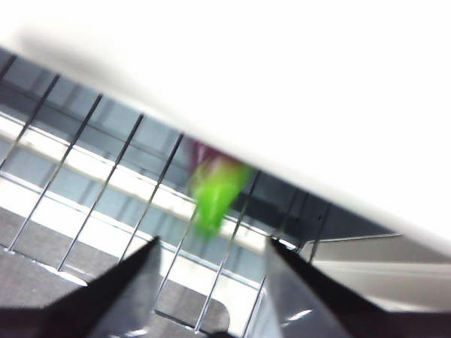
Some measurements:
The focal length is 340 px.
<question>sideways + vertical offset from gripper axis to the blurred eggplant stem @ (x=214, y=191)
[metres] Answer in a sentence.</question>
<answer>Lining the jaws up with the blurred eggplant stem @ (x=214, y=191) requires a translation of 0.002 m left and 0.009 m up.</answer>
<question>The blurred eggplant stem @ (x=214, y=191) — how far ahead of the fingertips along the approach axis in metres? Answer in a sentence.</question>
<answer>For the fingertips to be even with the blurred eggplant stem @ (x=214, y=191), the arm must advance 0.042 m.</answer>
